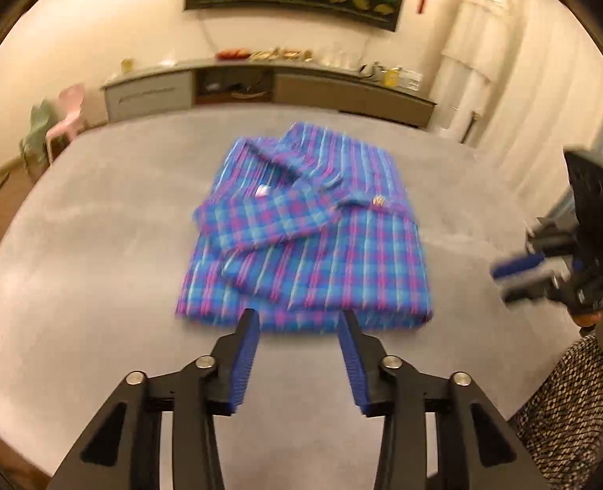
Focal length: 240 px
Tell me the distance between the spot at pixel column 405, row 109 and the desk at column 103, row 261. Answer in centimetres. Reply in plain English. My estimate is 186.5 cm.
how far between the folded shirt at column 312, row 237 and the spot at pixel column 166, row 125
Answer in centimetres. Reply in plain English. Estimated: 44.4 cm.
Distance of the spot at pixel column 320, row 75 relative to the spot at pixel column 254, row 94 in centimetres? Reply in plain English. Close to 44.5 cm.
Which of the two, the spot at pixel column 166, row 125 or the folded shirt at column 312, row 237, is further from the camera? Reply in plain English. That's the spot at pixel column 166, row 125.
